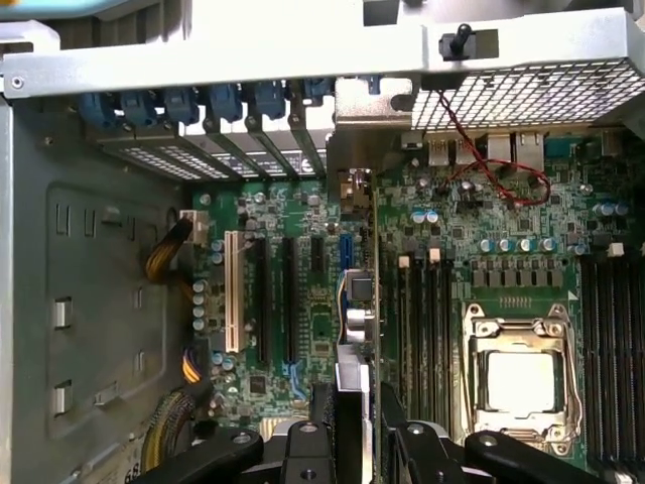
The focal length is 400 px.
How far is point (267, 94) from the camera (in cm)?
16.7
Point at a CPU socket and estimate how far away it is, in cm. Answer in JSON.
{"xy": [520, 393], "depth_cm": 26.4}
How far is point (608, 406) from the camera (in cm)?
26.2
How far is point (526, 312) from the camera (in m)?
0.272
